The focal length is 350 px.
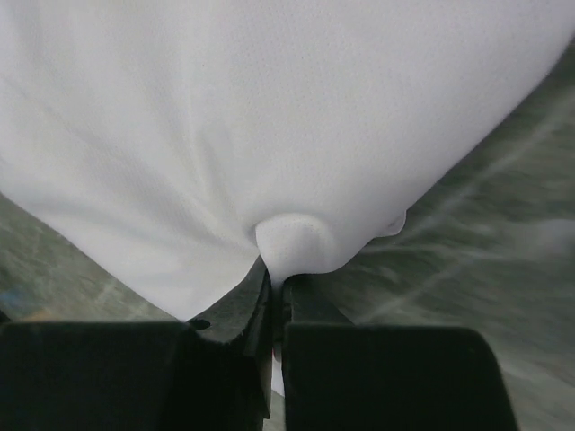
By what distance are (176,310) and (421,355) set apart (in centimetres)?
17.6

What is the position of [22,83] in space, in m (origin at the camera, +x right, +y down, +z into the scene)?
(-0.133, -0.063, 0.171)

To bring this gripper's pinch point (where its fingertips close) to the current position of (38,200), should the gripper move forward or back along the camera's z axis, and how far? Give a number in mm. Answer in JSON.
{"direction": "forward", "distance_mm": 46}

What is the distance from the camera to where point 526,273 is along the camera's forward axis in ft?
0.38

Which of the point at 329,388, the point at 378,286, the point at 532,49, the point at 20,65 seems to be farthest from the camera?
the point at 20,65

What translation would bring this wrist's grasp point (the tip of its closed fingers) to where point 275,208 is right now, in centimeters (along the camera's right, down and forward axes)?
(-0.1, -2.0, -2.8)

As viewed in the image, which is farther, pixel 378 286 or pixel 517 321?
pixel 378 286

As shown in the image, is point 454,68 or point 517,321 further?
point 517,321

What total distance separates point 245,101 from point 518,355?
0.443 feet

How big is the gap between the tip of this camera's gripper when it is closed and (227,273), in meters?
0.03

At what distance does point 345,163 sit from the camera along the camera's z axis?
109 millimetres

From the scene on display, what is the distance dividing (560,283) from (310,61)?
105 millimetres

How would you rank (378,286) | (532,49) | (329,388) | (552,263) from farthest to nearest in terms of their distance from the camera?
(378,286) > (552,263) > (532,49) > (329,388)

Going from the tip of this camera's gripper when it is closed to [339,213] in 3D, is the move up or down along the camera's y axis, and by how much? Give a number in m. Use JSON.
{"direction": "up", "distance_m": 0.019}

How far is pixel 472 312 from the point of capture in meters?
0.13

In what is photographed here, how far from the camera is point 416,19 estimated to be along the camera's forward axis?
0.09 meters

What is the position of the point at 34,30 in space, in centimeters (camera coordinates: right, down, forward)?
(-11.5, -8.1, 15.4)

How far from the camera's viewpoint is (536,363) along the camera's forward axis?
0.13 m

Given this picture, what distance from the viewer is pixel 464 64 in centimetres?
9.0

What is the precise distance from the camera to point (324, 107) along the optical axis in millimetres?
109

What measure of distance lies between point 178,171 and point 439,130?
101mm

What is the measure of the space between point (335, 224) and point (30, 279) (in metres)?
0.36

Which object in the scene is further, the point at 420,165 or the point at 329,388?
the point at 420,165

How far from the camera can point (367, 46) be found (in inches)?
3.90

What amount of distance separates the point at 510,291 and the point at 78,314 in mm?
350

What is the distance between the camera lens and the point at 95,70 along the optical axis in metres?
0.15

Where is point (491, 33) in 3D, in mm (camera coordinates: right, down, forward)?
(49, -44, 86)
